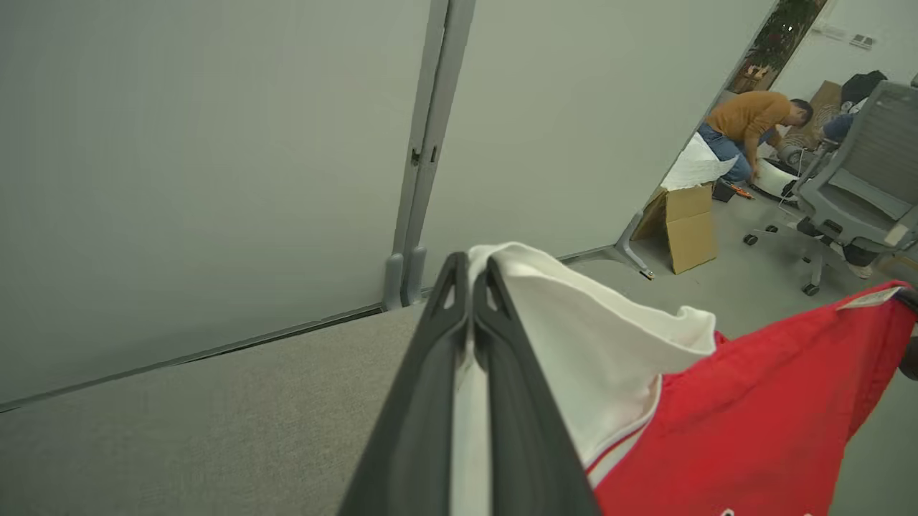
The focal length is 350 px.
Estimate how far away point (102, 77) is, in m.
0.31
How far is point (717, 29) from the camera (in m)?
0.71
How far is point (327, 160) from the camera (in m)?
0.49
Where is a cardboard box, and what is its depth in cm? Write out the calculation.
Position in the image: (677, 210)
Opposite edges: (669, 190), (677, 274)
Size in the image = √((677 - 669)² + (274 - 190)²) = 84 px
True size ≈ 29.3 cm
Depth = focal length · true size / size in the image = 350 · 29.3 / 84 = 122.1 cm
